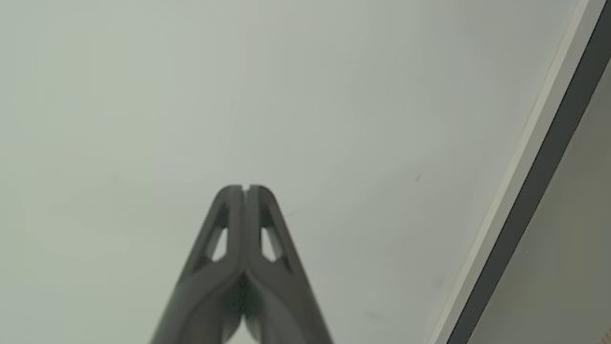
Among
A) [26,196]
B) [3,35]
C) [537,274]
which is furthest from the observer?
[537,274]

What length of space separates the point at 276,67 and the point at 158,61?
0.137 meters

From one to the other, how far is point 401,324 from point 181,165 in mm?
485

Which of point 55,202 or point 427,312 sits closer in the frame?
point 55,202

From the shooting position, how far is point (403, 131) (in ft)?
2.068

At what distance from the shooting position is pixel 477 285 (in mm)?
802

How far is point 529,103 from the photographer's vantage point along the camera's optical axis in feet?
2.100

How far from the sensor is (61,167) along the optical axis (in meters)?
0.577

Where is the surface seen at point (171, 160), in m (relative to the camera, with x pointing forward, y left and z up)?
(0.599, 0.175, 0.015)

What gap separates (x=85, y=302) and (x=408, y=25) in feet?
2.010

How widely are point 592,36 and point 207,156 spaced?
48.6cm

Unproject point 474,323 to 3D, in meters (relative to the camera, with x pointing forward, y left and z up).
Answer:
(0.852, -0.289, -0.263)

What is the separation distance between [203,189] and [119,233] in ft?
0.468

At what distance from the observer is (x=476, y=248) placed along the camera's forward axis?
0.759m

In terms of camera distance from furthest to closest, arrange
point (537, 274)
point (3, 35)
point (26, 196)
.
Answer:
1. point (537, 274)
2. point (26, 196)
3. point (3, 35)

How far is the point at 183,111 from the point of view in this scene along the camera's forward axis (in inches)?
22.21

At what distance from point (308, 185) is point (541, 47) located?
1.088 ft

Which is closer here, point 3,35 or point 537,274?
point 3,35

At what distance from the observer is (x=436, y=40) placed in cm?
57.1

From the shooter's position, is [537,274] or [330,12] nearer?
[330,12]

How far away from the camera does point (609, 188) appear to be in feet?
2.010

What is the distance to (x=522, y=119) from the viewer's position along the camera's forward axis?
65.1cm

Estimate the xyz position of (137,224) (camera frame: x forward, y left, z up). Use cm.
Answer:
(64.3, 23.7, -7.4)
